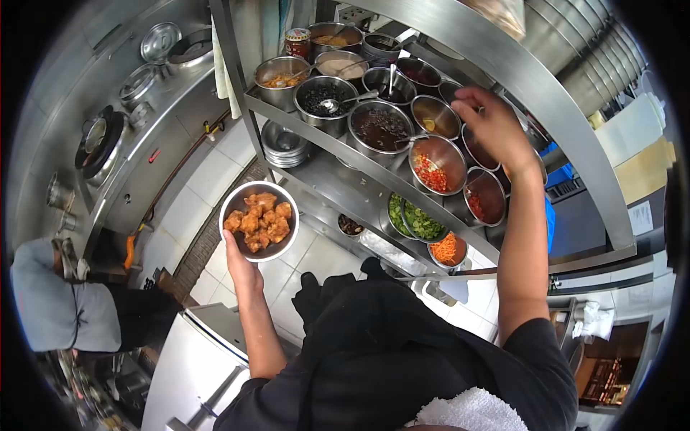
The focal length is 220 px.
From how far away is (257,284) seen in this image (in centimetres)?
41.4

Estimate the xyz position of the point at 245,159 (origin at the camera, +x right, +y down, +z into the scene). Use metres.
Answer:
(-0.784, -0.470, 1.594)

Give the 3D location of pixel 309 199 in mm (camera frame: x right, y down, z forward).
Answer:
(-171, -94, 1104)

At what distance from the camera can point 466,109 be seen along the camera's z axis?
25.2 centimetres

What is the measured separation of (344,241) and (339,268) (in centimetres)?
21.1

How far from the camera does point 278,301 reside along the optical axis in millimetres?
1370

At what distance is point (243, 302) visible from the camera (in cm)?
38.1

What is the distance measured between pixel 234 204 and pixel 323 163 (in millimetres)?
399

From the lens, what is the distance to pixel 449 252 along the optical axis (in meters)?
0.711

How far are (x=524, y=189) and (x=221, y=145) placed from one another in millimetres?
1947

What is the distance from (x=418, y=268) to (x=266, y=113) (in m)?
0.889

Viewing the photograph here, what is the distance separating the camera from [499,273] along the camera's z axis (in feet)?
1.000

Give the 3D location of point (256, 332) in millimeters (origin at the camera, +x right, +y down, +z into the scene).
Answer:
(-173, 227, 373)

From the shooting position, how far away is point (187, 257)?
1.369m

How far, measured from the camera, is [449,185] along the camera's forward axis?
0.424 metres

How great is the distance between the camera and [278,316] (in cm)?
134.3
